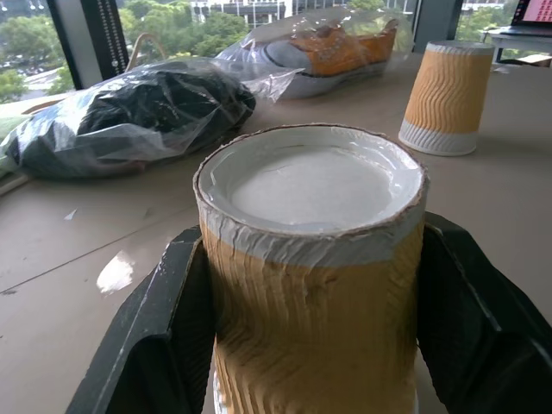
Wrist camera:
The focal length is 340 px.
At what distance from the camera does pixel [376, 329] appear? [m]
I'd estimate 0.068 m.

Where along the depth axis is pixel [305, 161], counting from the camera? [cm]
It's roughly 9.3 cm from the lens.

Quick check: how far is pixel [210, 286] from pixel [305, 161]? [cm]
Around 4.1 cm.

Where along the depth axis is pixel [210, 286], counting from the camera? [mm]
Maybe 80 mm.

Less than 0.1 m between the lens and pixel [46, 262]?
Nope.

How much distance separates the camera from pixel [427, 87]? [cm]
About 27.8 cm from the camera.

